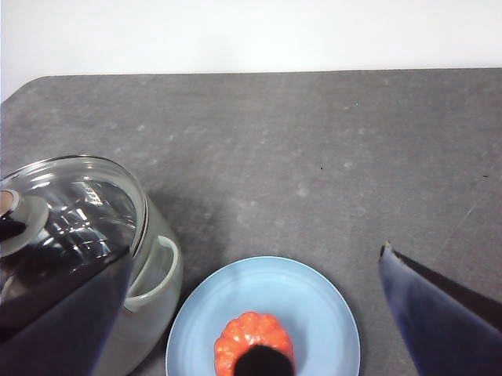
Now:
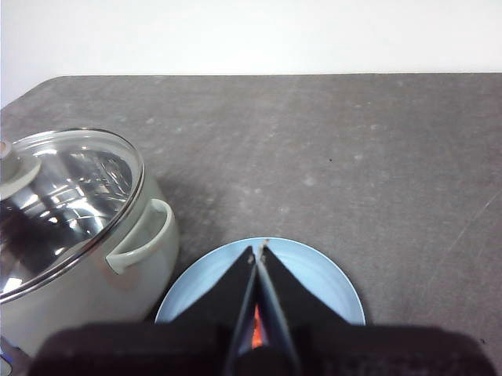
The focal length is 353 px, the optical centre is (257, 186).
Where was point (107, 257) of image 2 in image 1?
[122, 300]
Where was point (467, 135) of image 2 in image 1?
[451, 139]
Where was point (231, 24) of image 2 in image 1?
[216, 23]
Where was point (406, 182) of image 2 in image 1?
[394, 190]
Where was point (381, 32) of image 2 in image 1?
[367, 30]
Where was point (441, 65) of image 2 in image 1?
[426, 61]
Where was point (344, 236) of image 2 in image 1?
[337, 248]
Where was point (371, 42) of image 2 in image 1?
[357, 40]
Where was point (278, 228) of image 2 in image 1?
[274, 242]
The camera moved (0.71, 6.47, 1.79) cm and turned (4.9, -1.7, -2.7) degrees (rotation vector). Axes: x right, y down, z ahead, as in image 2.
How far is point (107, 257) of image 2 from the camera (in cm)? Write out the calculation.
In image 1: (122, 300)
Lens distortion: small
Corrected for the turn = (122, 300) rotated by (-4.9, 1.7, 2.7) degrees = (124, 326)
Disparity in y = 326 - 257 = 69 px
Pixels from centre = 326 - 186 = 140 px
Depth = (focal length × move down - pixels from centre × move ahead) / disparity = (353 × 6.47 - 140 × 1.79) / 69 = (2283.91 - 250.6) / 69 = 2033.31 / 69 = 29.5 cm
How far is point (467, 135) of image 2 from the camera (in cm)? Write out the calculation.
In image 1: (451, 139)
Lens distortion: small
Corrected for the turn = (451, 139) rotated by (-4.9, 1.7, 2.7) degrees = (465, 178)
Disparity in y = 178 - 135 = 43 px
Pixels from centre = 178 - 186 = -8 px
Depth = (focal length × move down - pixels from centre × move ahead) / disparity = (353 × 6.47 - (-8) × 1.79) / 43 = (2283.91 - (-14.32)) / 43 = 2298.23 / 43 = 53.4 cm
